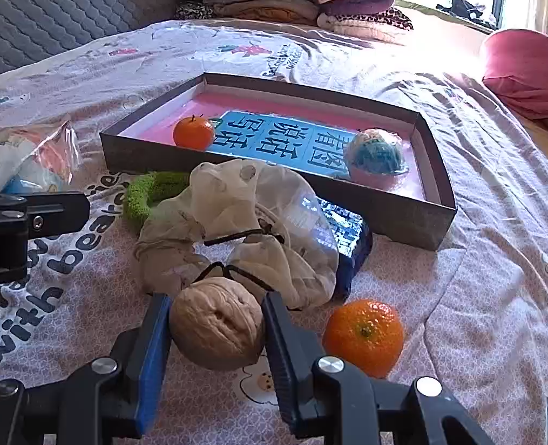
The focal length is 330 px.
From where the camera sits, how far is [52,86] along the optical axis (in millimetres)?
427

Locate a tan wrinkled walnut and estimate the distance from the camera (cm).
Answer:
(217, 323), 9.7 cm

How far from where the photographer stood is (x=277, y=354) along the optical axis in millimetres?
89

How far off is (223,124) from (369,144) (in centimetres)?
18.0

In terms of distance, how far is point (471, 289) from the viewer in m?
0.198

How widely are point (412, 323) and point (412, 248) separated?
7.3 cm

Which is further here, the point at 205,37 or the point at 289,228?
the point at 205,37

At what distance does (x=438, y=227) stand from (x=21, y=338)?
10.90 inches

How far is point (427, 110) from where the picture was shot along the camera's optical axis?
19.07 inches

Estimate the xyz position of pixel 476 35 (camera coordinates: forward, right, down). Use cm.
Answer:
(210.1, 180.5, -153.6)

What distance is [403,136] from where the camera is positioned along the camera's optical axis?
379 millimetres

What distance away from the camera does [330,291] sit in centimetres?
15.8

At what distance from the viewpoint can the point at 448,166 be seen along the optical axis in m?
0.343

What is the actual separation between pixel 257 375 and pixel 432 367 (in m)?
0.095

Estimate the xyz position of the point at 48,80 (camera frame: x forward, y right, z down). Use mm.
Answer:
(442, -384, -253)

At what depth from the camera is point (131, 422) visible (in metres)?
0.057

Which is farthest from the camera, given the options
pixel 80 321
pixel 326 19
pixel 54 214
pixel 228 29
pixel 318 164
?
pixel 326 19

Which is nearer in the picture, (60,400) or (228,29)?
(60,400)
